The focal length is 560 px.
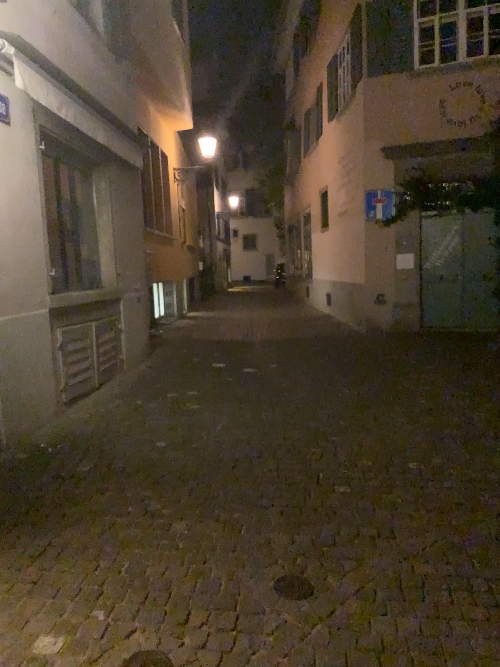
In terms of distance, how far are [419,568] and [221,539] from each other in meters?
1.00

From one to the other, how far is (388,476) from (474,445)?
97cm

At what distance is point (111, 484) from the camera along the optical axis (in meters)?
3.59

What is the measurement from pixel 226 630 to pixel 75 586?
73cm

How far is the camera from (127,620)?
2271mm

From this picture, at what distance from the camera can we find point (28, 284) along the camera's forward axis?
4.62 meters

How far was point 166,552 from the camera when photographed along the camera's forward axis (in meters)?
2.79

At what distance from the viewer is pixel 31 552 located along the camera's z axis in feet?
9.07

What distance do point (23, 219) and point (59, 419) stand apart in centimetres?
176

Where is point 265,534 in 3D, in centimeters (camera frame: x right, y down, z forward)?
(9, 111, 299)

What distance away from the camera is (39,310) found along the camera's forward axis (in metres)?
4.68

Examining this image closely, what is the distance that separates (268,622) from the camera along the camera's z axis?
229 centimetres

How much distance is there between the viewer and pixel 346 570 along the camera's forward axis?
2.67 m

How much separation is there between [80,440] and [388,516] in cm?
245

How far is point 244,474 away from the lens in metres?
3.80

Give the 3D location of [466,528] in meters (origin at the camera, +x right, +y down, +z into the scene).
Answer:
(1.20, 1.12, 3.08)

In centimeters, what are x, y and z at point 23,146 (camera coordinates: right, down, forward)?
(-187, -150, 463)
